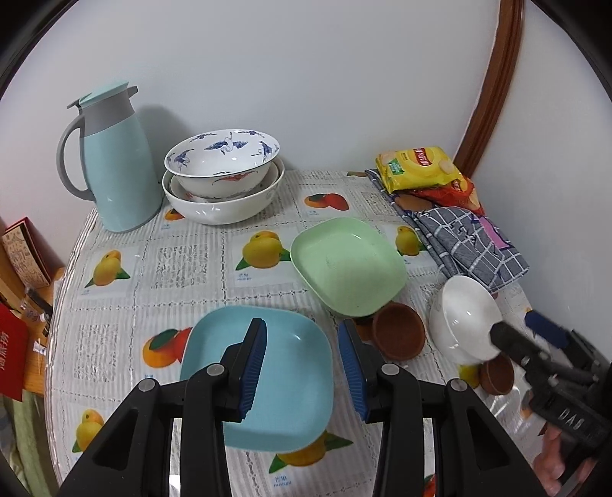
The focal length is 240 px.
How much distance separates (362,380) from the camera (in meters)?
0.074

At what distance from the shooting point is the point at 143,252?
29.1 cm

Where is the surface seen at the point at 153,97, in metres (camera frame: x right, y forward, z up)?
(-0.263, 0.272, 0.299)

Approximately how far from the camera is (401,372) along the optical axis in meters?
0.074

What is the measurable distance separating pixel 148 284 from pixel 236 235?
0.480 feet

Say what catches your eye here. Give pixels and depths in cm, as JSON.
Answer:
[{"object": "light blue square plate", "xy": [299, 367], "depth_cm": 22.4}, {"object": "green square plate", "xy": [348, 263], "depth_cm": 32.9}, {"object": "pale blue jug", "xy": [114, 160], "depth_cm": 22.7}, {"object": "white bowl", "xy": [462, 317], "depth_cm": 28.3}, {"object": "checked cloth", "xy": [470, 241], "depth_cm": 36.8}, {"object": "small brown bowl", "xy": [398, 337], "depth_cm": 25.0}]

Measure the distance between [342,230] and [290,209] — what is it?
0.318ft

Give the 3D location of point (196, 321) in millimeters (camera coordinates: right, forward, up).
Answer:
(-122, 246, -63)

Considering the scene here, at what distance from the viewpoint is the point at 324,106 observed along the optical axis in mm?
390

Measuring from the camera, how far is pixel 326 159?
0.491 metres

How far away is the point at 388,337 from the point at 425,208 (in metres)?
0.335

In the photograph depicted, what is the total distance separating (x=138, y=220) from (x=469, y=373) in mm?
558

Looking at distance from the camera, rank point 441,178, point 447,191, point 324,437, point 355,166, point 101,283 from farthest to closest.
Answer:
1. point 355,166
2. point 447,191
3. point 441,178
4. point 101,283
5. point 324,437

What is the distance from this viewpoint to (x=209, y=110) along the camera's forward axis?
334 millimetres

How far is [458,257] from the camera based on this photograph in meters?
0.315

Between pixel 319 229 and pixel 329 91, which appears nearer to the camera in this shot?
pixel 319 229

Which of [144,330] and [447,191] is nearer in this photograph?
[144,330]

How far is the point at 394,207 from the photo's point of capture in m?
0.439
